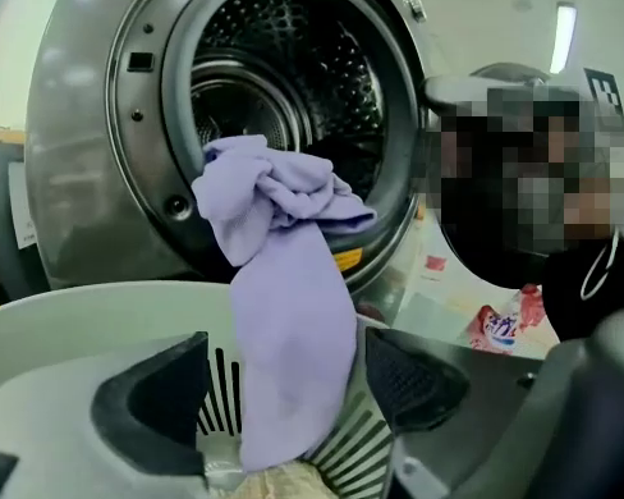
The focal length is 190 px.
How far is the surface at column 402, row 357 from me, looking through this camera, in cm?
6.3cm.
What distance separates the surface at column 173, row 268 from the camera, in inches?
4.9in.
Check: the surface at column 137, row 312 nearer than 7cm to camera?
Nope.
